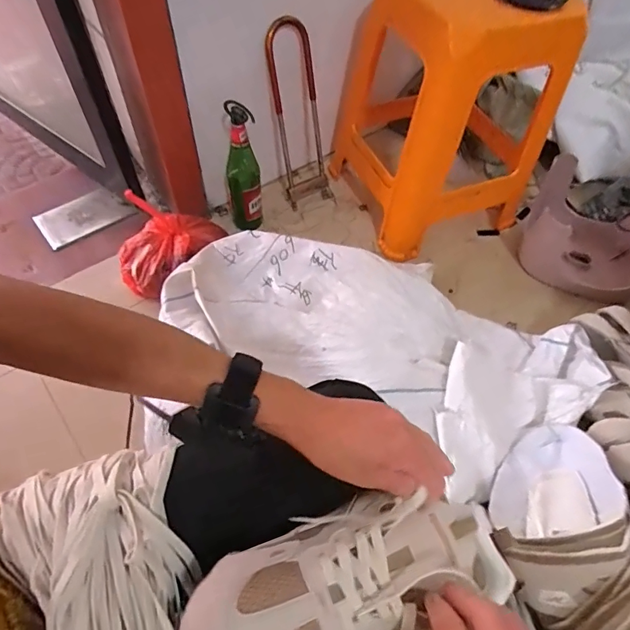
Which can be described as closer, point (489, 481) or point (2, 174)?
point (489, 481)

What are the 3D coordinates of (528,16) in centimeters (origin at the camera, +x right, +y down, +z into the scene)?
(32.8, -45.9, 67.0)

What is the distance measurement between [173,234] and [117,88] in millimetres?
321

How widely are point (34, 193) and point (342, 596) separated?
3.620ft

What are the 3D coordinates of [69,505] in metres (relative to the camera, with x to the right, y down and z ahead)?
(-0.191, 0.148, 0.339)

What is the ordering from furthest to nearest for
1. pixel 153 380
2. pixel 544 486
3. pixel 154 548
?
1. pixel 544 486
2. pixel 154 548
3. pixel 153 380

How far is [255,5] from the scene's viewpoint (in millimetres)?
705

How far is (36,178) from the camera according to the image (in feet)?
3.494

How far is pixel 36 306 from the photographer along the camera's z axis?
0.252m

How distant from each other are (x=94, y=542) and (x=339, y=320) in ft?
1.713

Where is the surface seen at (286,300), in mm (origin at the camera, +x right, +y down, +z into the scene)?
(-53, -27, 790)

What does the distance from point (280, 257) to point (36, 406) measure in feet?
1.716

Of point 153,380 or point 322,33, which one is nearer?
point 153,380

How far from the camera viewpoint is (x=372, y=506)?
0.337m

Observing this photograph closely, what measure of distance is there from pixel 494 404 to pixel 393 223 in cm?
45.4

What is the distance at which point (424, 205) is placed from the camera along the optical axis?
911mm

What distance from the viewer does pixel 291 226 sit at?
104.5cm

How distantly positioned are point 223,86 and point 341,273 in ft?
1.515

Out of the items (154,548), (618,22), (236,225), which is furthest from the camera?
(618,22)

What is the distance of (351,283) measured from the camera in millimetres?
821

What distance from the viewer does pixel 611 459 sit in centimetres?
68.9

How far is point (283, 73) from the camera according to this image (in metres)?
0.977

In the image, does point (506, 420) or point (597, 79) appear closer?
point (506, 420)
